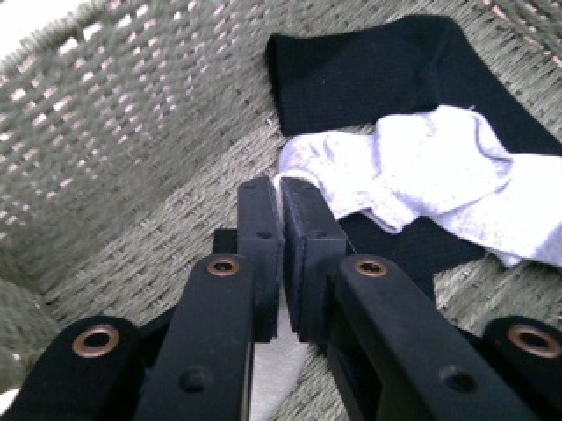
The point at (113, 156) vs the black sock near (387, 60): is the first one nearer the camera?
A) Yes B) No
A) Yes
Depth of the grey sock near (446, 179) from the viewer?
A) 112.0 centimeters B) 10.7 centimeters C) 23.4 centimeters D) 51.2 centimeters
C) 23.4 centimeters
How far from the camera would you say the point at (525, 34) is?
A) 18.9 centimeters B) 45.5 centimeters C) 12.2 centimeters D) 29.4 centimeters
D) 29.4 centimeters
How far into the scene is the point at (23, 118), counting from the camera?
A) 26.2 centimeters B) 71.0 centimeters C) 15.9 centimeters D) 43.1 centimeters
C) 15.9 centimeters
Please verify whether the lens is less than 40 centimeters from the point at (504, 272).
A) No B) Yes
B) Yes
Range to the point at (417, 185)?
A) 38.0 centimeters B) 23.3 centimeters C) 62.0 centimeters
B) 23.3 centimeters
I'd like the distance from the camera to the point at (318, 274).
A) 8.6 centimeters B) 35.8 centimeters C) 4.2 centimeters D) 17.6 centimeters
A) 8.6 centimeters
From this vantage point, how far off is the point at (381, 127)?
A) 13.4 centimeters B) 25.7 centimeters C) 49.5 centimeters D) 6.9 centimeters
B) 25.7 centimeters
